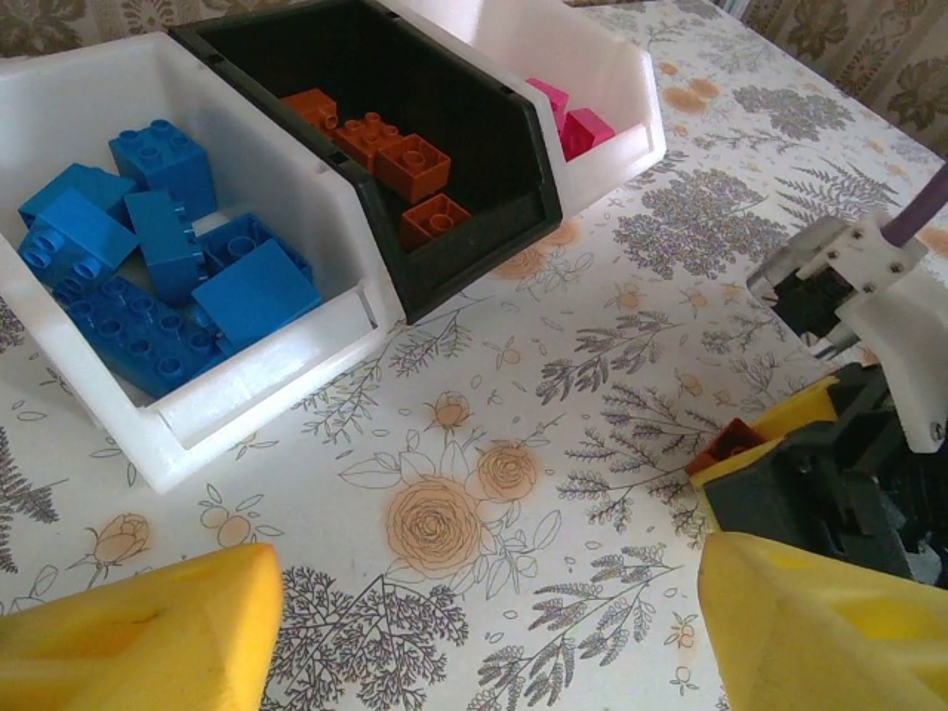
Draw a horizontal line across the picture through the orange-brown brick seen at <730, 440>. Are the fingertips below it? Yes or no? Yes.
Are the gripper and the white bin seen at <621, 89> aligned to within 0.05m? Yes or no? No.
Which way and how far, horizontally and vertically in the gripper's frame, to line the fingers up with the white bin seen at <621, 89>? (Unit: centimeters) right by 9.2, then up by 6.5
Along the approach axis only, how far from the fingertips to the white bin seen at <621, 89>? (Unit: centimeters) 35.3
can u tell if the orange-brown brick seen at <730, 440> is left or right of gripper right
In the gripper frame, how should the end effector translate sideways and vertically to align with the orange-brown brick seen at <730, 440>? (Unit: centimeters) right by 11.7, then down by 8.3
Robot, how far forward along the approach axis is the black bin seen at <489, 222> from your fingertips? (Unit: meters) 0.225
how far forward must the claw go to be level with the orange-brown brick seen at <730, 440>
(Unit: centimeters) 15.9
